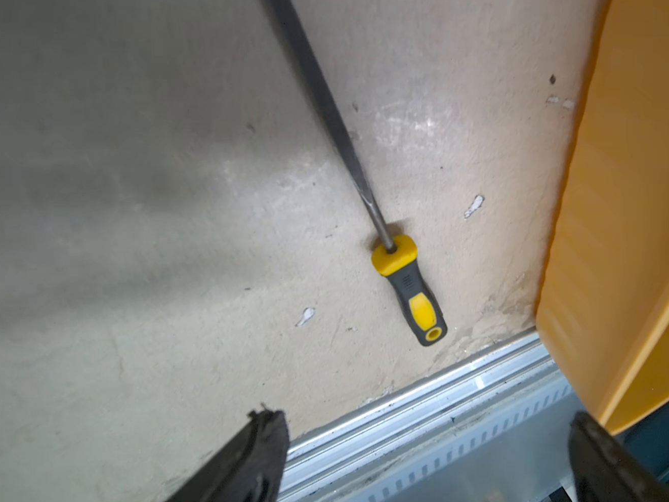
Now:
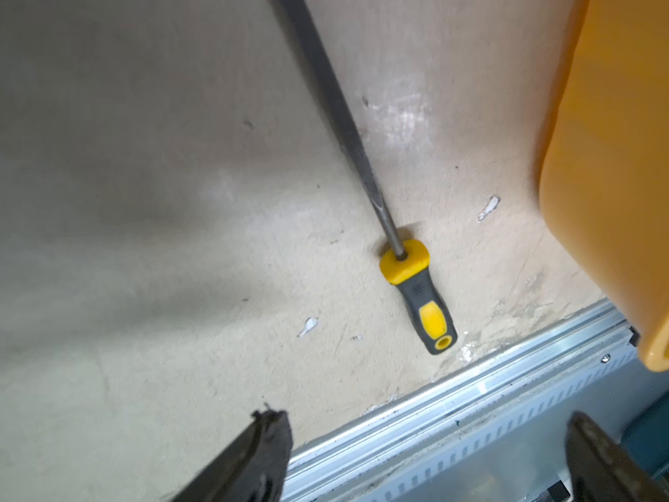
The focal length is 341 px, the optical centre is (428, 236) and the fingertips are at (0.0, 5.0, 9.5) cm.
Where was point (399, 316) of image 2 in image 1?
[391, 309]
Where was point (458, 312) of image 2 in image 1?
[448, 306]
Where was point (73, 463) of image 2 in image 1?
[87, 441]
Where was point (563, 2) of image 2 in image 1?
[534, 17]
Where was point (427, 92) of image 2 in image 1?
[412, 99]
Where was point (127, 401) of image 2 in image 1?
[138, 382]
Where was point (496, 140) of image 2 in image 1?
[478, 142]
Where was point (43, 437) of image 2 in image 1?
[62, 415]
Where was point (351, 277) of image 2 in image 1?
[345, 270]
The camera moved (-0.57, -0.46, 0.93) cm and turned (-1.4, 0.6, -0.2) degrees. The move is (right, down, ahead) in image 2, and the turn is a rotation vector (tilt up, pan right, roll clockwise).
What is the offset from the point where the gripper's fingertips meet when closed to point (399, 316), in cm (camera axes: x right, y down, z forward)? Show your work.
Match in image 1: (391, 309)
Lens distortion: small
Without the rotation = (391, 309) rotated by (1.4, -0.6, 0.2) degrees = (387, 300)
Parallax in y = 300 - 316 = -16 px
Pixels from centre = 300 - 236 = 64 px
Depth = (focal length · move down - pixels from centre · move ahead) / parallax = (341 · (-0.46) - 64 · 0.93) / (-16) = (-156.86 - 59.52) / (-16) = -216.38 / (-16) = 13.5 cm
Right of the camera ≈ -1.2 cm
Down from the camera ≈ 3.0 cm
From the fingertips = (right, down, depth) - fingertips = (-1.2, 3.0, 13.5) - (0.0, 5.0, 9.5) = (-1.2, -2.0, 4.0) cm
If I closed now, would that point be between the fingertips? no
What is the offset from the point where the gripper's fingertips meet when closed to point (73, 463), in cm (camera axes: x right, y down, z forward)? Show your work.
Match in image 1: (87, 441)
Lens distortion: small
Without the rotation = (87, 441) rotated by (1.4, -0.6, 0.2) degrees = (84, 431)
Parallax in y = 431 - 463 = -32 px
Pixels from centre = 431 - 236 = 195 px
Depth = (focal length · move down - pixels from centre · move ahead) / parallax = (341 · (-0.46) - 195 · 0.93) / (-32) = (-156.86 - 181.35) / (-32) = -338.21 / (-32) = 10.6 cm
Right of the camera ≈ -11.1 cm
Down from the camera ≈ 6.7 cm
From the fingertips = (right, down, depth) - fingertips = (-11.1, 6.7, 10.6) - (0.0, 5.0, 9.5) = (-11.1, 1.7, 1.1) cm
If I closed now, would that point be between the fingertips? no
